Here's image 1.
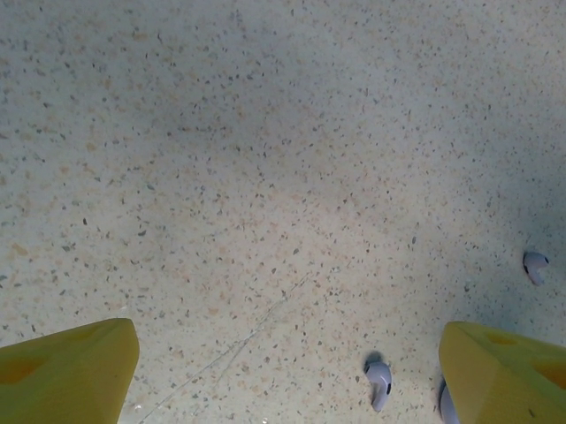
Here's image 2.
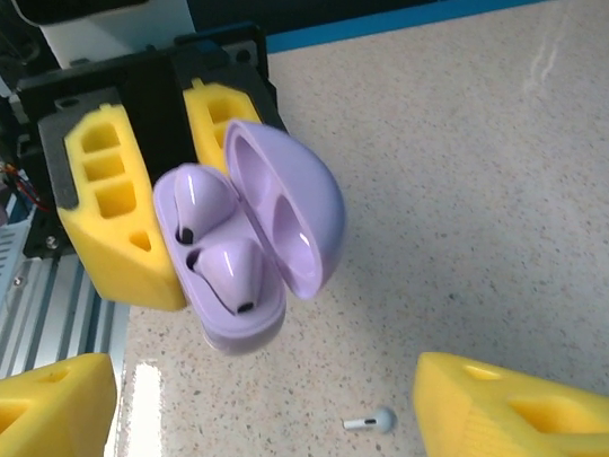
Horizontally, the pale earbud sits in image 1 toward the right.
